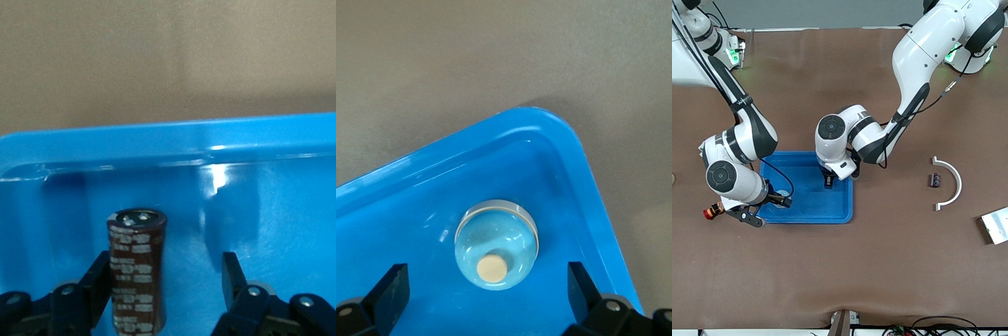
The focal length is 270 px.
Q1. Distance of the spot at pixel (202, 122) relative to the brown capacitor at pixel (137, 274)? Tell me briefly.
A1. Looks like 7.6 centimetres.

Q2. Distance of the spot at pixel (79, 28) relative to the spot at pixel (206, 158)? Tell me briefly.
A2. Looks like 9.1 centimetres.

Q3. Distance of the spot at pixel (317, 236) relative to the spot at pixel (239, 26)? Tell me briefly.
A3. Looks like 12.3 centimetres.

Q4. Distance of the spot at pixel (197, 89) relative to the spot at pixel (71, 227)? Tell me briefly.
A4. Looks like 10.2 centimetres.

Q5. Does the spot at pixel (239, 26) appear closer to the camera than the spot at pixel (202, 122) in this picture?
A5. no

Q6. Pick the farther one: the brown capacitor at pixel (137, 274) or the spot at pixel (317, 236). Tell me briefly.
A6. The spot at pixel (317, 236) sits farther back.

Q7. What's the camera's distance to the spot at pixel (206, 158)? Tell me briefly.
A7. It's about 14.4 centimetres away.

